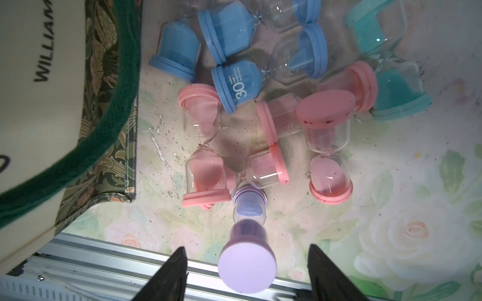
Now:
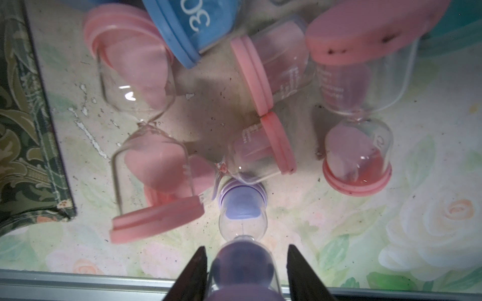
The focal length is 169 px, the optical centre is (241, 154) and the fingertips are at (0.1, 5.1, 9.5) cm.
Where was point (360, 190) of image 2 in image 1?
[331, 200]
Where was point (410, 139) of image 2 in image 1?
[373, 171]
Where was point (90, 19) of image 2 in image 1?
[185, 90]
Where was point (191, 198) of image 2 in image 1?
[225, 189]
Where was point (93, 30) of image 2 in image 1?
[185, 95]
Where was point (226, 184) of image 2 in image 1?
[240, 188]
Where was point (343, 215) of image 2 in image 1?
[325, 223]
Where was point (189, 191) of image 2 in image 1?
[223, 186]
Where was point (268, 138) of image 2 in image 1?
[273, 160]
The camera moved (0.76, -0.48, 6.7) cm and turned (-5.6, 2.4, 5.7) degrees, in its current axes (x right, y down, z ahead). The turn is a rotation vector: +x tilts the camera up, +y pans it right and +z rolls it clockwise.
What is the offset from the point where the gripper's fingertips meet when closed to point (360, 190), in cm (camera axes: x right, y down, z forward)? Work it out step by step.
Same point in image 1: (331, 200)
Lens distortion: small
Corrected for the turn = (331, 200) rotated by (5.6, -2.4, -5.7) degrees = (324, 174)
Disparity in x = 324 - 360 = -36 px
Pixels from centre = 324 - 241 = 83 px
Depth = (focal length · move right - pixels from centre · move ahead) / disparity = (169 · 0.76 - 83 · 6.7) / (-36) = (128.44 - 556.1) / (-36) = -427.66 / (-36) = 11.9 cm
Right of the camera = (x - centre x) · depth / focal length = (360 - 241) · 11.9 / 169 = 8.4 cm
Down from the camera = (y - centre y) · depth / focal length = (190 - 154) · 11.9 / 169 = 2.5 cm
From the fingertips = (right, down, depth) - fingertips = (8.4, 2.5, 11.9) - (0.1, 5.1, 9.5) = (8.3, -2.6, 2.4) cm
Would the fingertips close on that exact spot? no
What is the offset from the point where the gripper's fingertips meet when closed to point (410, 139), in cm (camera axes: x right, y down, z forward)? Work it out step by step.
Same point in image 1: (373, 171)
Lens distortion: small
Corrected for the turn = (373, 171) rotated by (5.6, -2.4, -5.7) degrees = (362, 142)
Disparity in x = 362 - 410 = -48 px
Pixels from centre = 362 - 241 = 121 px
Depth = (focal length · move right - pixels from centre · move ahead) / disparity = (169 · 0.76 - 121 · 6.7) / (-48) = (128.44 - 810.7) / (-48) = -682.26 / (-48) = 14.2 cm
Right of the camera = (x - centre x) · depth / focal length = (410 - 241) · 14.2 / 169 = 14.2 cm
Down from the camera = (y - centre y) · depth / focal length = (139 - 154) · 14.2 / 169 = -1.3 cm
From the fingertips = (right, down, depth) - fingertips = (14.2, -1.3, 14.2) - (0.1, 5.1, 9.5) = (14.1, -6.4, 4.7) cm
Would the fingertips close on that exact spot? no
